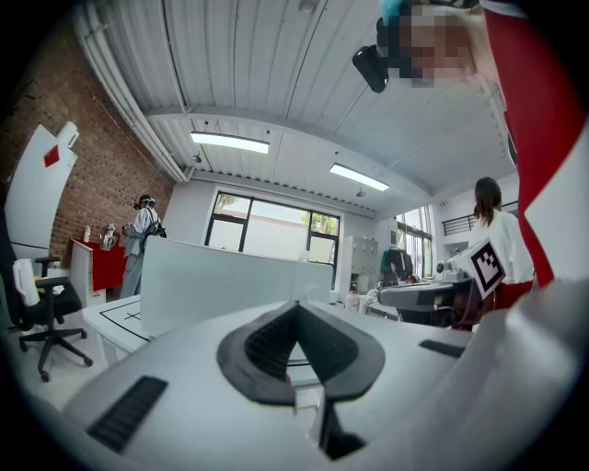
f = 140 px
### Nearer to camera: the surface at x=190, y=204, or the surface at x=332, y=235? Answer in JSON.
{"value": "surface at x=190, y=204"}

### The surface at x=283, y=251 — depth (m)? Answer in JSON.
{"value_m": 3.49}

### Say the depth of the surface at x=248, y=218. Use m. Answer in JSON.
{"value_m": 3.36}

### Find the distance between the surface at x=305, y=210 and the camera. Use m. Answer in JSON.
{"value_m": 3.81}

### I'd like the distance from the camera to the surface at x=317, y=170. Use m. Answer in JSON.
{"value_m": 2.65}

### Distance of the surface at x=298, y=115 from the lens (m)? Answer in JSON.
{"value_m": 1.51}

### Next, the distance between the surface at x=317, y=170 and the surface at x=248, y=218. Use m. Answer in JSON.
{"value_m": 1.98}

